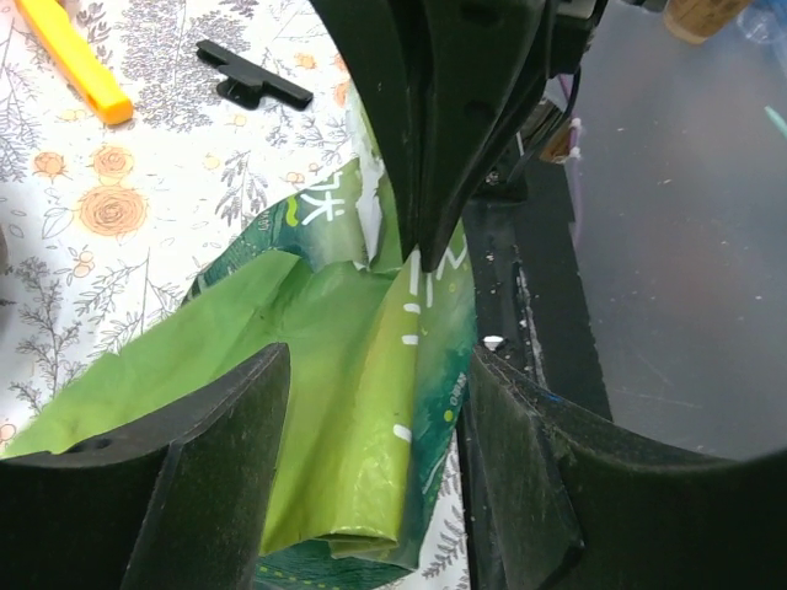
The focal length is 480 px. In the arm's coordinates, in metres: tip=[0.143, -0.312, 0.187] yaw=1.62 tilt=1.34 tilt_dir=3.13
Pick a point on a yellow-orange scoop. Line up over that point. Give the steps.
Yellow-orange scoop: at (91, 79)
Spot straight below the gripper: (379, 357)
Gap right in the picture ≈ -0.181 m
Gap up in the picture ≈ 0.238 m
Picture right, in the arm's axes = (cos(yaw), sin(yaw)) = (cos(1.62), sin(1.62)) = (-0.049, 0.999)
Picture up, in the arm's axes = (-sin(yaw), cos(yaw)) = (-0.999, -0.049)
Move = gap right × picture right + gap up × picture up = -0.181 × (-0.049, 0.999) + 0.238 × (-0.999, -0.049) = (-0.229, -0.192) m
New position = tip + move = (0.143, -0.312) + (-0.229, -0.192) = (-0.086, -0.504) m
Length of the move = √((-0.229)² + (-0.192)²) = 0.299 m
Lined up to begin with (within 0.02 m)? 0.299 ≥ 0.02, so no
